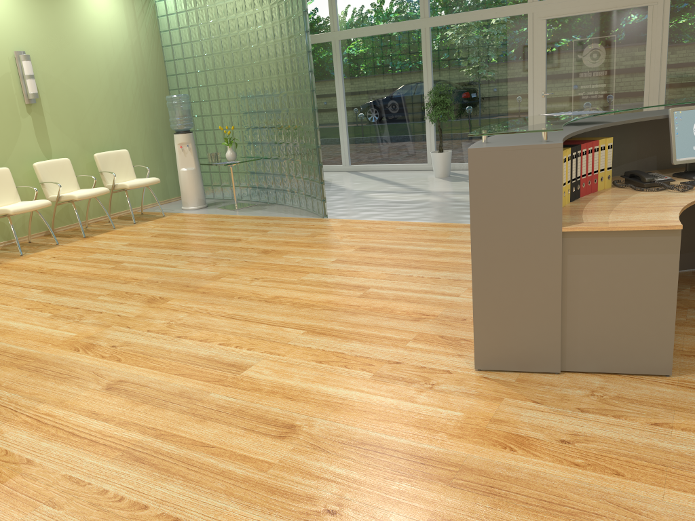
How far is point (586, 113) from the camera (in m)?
3.30
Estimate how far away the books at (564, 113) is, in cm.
339.2
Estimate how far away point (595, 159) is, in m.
3.39
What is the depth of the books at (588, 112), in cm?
331.8
